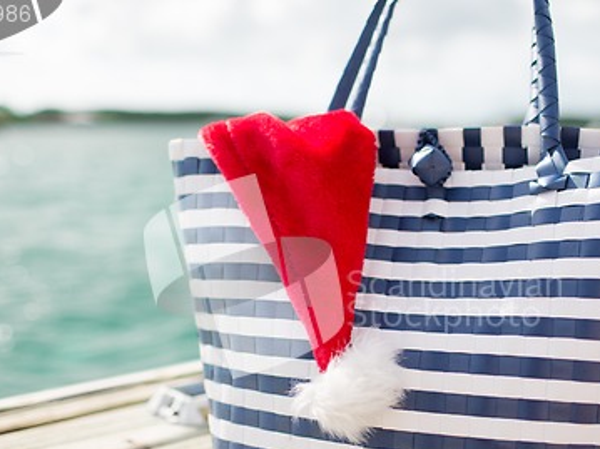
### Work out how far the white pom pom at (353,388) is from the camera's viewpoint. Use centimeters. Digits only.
92.8

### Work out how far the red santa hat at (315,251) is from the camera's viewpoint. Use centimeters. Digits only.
97.3

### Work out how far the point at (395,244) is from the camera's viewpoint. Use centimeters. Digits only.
98.2

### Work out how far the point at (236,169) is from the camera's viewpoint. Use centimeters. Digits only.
98.7

